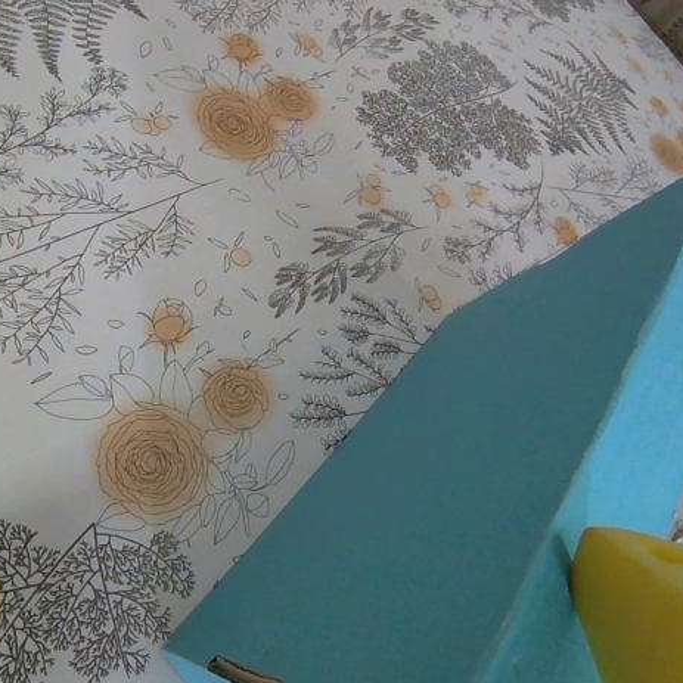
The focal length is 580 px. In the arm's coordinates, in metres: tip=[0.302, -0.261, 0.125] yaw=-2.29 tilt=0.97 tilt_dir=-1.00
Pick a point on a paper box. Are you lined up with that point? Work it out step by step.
Paper box: at (549, 416)
Going straight down, the gripper lands at: (153, 603)
Error right in the image ≈ 0.062 m
Error up in the image ≈ 0.032 m
Image right, in the arm's axes = (cos(yaw), sin(yaw)) = (cos(-2.29), sin(-2.29)) = (-0.659, -0.752)
Image up, in the arm's axes = (-sin(yaw), cos(yaw)) = (0.752, -0.659)
Move = error right × image right + error up × image up = 0.062 × (-0.659, -0.752) + 0.032 × (0.752, -0.659) = (-0.017, -0.068) m
Target = tip + move = (0.302, -0.261) + (-0.017, -0.068) = (0.285, -0.329) m
Distance to move = √((-0.017)² + (-0.068)²) = 0.070 m
Lined up (within 0.02 m)? 0.070 ≥ 0.02, so no
